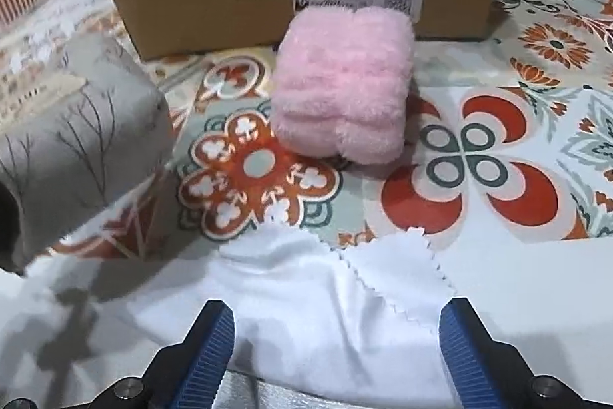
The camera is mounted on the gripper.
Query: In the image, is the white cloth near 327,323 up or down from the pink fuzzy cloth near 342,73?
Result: Down
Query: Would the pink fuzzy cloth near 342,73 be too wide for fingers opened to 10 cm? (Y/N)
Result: N
